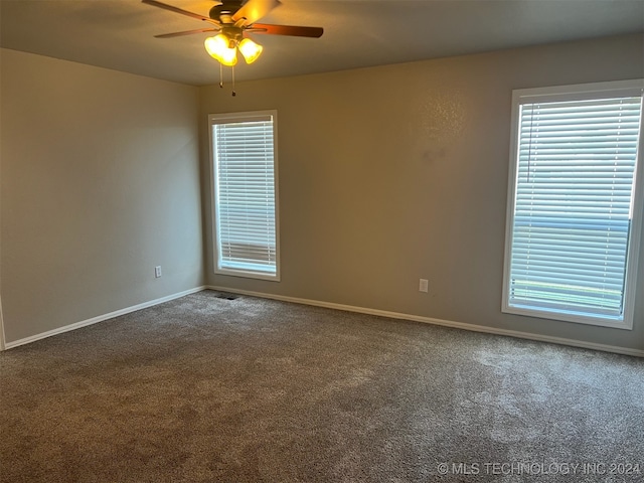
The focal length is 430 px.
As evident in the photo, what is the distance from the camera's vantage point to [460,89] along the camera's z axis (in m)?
3.88

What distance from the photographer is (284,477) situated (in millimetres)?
2109

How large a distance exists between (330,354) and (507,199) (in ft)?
6.71

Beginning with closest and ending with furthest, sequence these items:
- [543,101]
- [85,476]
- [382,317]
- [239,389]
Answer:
[85,476] → [239,389] → [543,101] → [382,317]

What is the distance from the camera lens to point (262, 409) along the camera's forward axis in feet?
8.91

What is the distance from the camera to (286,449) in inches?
91.4

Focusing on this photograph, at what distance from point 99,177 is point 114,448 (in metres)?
2.82

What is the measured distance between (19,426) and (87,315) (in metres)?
1.85

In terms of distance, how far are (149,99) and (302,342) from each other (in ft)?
10.2

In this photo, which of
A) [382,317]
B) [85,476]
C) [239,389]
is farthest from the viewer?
[382,317]

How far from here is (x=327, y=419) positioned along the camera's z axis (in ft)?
8.53

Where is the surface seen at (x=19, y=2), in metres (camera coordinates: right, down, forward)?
(-1.80, -1.43, 2.58)

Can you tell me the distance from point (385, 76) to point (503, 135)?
1242 mm

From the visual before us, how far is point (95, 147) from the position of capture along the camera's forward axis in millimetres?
4223

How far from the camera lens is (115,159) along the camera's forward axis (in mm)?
4414

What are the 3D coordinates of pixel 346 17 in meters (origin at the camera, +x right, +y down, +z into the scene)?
(0.16, -1.48, 2.87)

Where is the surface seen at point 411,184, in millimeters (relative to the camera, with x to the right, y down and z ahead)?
(864, -552, 4199)

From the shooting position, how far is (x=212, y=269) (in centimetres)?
556

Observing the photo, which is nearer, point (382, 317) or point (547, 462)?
point (547, 462)

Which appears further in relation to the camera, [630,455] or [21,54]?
[21,54]

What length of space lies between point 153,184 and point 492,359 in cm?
386

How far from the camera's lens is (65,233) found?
4023mm

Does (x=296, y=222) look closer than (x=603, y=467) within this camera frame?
No
